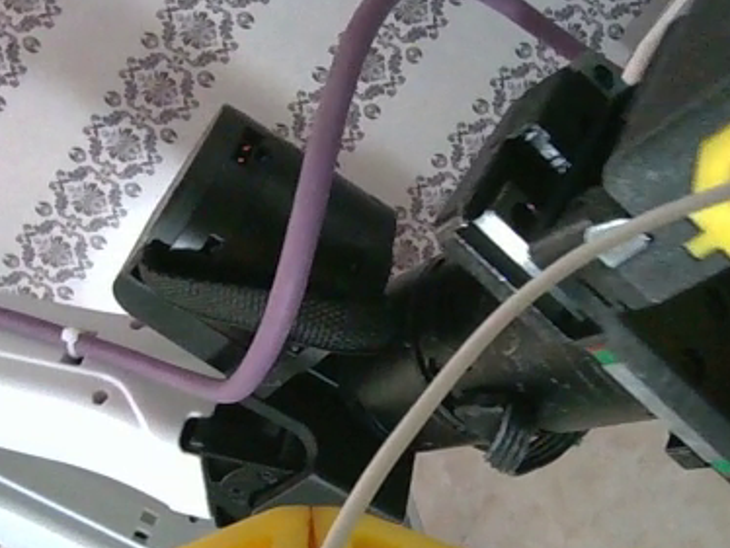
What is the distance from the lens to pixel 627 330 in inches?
5.43

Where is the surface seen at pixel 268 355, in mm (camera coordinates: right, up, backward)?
(-26, -22, -203)

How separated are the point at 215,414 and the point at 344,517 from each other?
0.18 m

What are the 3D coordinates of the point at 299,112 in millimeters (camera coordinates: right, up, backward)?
(-58, 142, -668)

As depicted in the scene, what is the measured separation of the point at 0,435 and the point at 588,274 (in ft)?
0.80

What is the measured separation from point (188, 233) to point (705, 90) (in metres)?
0.12

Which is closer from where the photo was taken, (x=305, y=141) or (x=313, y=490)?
(x=313, y=490)

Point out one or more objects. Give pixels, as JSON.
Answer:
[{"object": "whitish wire", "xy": [401, 447]}]

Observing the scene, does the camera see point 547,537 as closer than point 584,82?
No

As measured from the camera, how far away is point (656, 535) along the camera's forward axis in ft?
1.33

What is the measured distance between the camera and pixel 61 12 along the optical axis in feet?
2.00

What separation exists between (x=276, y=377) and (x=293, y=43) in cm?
47.2

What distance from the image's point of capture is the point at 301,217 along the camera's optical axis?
7.21 inches

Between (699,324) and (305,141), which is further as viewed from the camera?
(305,141)

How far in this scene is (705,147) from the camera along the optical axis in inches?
4.41

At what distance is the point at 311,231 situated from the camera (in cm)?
18.4

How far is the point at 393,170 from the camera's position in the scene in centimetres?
69.9

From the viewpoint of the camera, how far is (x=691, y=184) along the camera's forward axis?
11.6 cm
